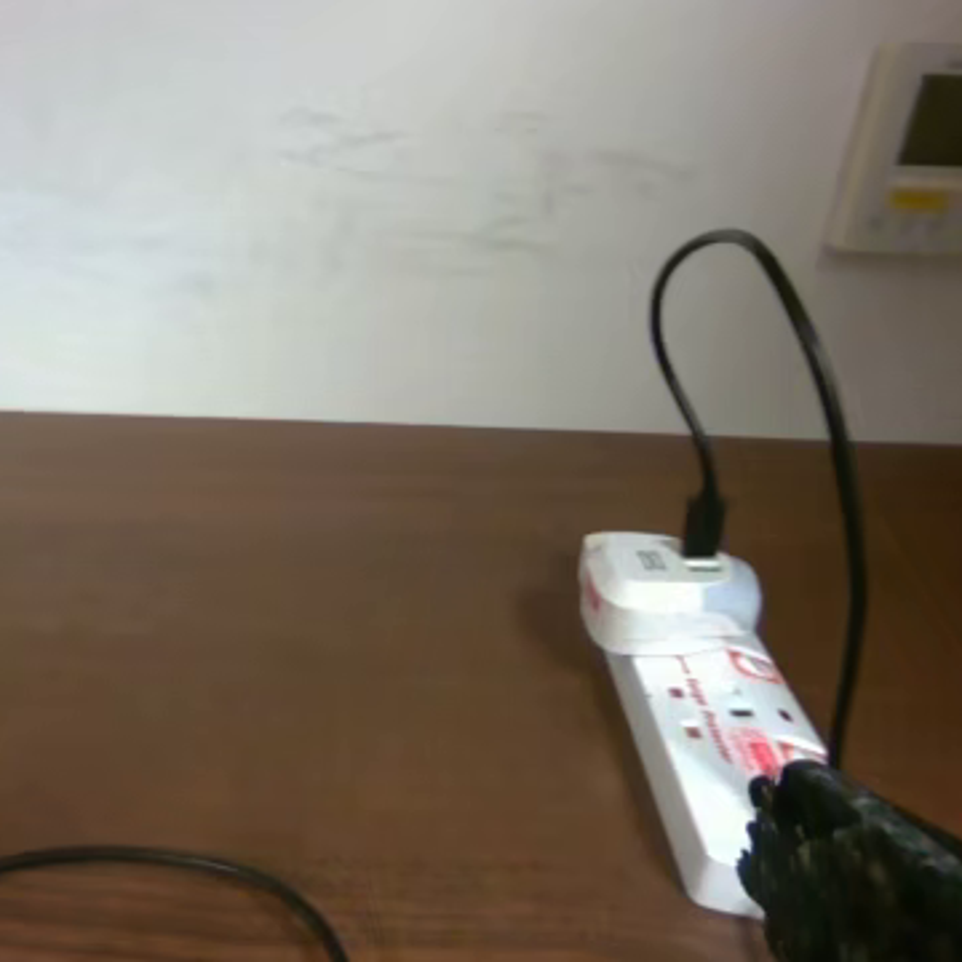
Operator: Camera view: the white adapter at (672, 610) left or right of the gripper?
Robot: right
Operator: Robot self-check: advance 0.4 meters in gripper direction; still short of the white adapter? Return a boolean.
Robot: false
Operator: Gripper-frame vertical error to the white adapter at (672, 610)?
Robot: 0.126 meters down
